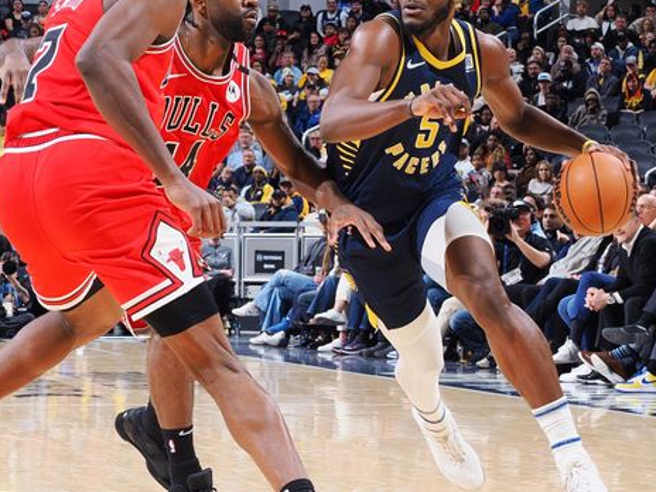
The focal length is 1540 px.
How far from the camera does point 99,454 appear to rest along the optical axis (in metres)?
6.03

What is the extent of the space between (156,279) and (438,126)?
1585 mm

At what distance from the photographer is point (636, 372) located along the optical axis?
10066mm

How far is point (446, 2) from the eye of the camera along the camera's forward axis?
5.06m

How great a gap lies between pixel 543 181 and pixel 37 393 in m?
7.33

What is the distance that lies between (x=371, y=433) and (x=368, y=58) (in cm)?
255

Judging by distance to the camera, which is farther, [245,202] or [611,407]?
[245,202]

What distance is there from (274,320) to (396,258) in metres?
9.20

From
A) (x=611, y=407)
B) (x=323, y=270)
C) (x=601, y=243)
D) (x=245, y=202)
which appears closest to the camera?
(x=611, y=407)

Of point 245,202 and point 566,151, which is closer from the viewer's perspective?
point 566,151

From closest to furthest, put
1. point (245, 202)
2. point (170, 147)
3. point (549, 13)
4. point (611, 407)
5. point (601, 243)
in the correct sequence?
point (170, 147), point (611, 407), point (601, 243), point (245, 202), point (549, 13)

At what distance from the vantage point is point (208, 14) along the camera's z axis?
15.2 feet

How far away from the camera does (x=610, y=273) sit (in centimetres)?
1054

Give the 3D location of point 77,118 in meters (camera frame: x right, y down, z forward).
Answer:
(-0.65, -0.33, 4.00)

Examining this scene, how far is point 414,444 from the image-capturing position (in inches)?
258

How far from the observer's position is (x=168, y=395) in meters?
4.53

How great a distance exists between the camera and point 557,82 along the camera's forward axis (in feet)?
64.1

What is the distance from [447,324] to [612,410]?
144 inches

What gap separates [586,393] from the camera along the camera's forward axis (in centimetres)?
935

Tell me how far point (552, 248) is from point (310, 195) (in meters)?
6.83

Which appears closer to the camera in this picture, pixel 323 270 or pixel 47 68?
pixel 47 68

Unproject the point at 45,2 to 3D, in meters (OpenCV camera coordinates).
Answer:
(-4.60, -3.98, 25.33)

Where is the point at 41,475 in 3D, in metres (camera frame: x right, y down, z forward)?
(-0.99, 0.80, 5.41)
